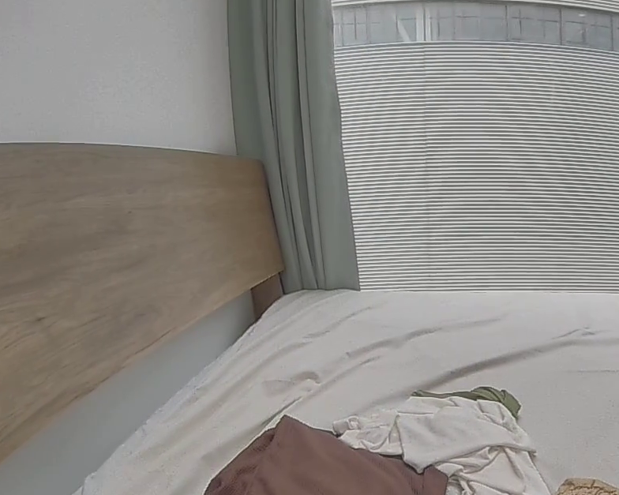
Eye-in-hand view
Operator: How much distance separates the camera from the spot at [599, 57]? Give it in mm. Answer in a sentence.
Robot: The spot at [599, 57] lies at roughly 1245 mm from the camera.
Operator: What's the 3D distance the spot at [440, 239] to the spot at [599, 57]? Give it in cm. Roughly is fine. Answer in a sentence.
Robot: Between the spot at [440, 239] and the spot at [599, 57], the distance is 92 cm.
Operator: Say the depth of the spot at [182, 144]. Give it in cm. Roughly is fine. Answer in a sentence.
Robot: In this image, the depth of the spot at [182, 144] is roughly 115 cm.
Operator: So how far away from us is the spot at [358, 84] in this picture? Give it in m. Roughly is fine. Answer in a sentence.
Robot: The camera sees the spot at [358, 84] at a depth of 1.51 m.
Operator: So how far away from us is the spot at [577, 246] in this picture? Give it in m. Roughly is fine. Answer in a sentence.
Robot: The depth of the spot at [577, 246] is 1.31 m.
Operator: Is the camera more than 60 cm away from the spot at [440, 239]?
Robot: Yes
